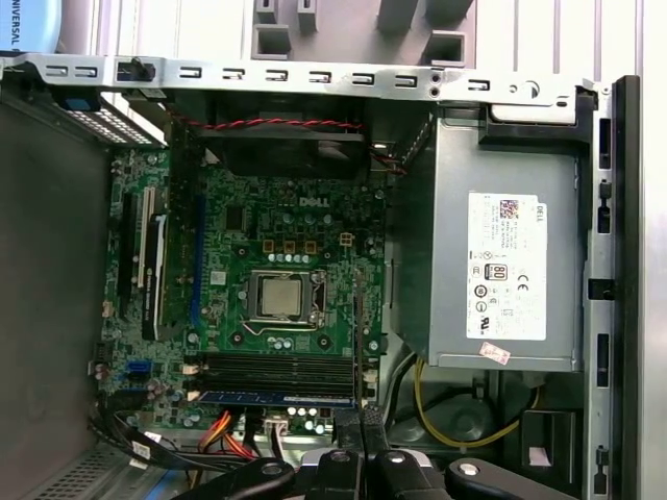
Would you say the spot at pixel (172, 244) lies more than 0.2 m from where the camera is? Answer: yes
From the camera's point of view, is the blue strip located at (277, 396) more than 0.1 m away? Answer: yes
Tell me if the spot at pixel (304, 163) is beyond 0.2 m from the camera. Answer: yes
